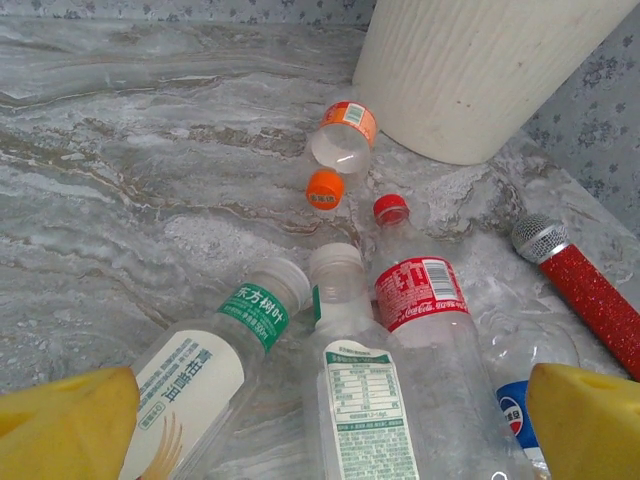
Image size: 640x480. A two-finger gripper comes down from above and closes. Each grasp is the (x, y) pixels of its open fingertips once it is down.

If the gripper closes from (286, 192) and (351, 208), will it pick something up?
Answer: Yes

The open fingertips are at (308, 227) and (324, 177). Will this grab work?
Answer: Yes

